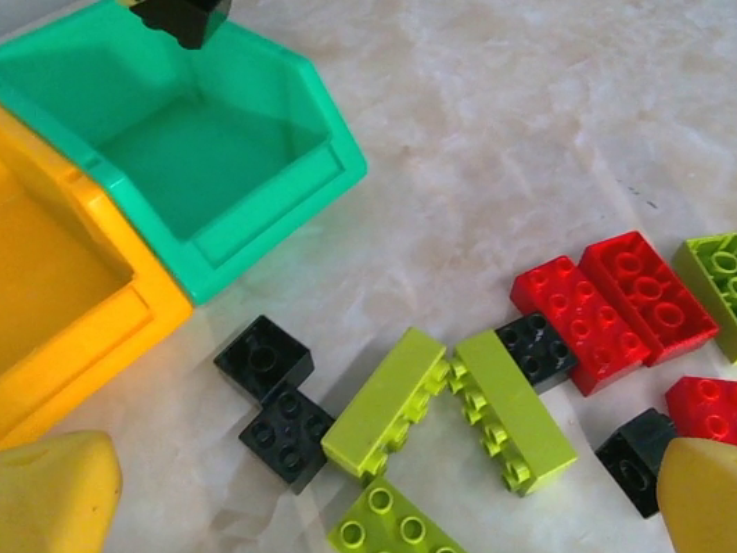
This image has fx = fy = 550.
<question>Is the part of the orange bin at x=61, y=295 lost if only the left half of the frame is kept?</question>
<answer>No.</answer>
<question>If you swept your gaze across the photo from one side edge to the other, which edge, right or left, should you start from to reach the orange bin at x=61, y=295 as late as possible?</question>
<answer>Right.</answer>
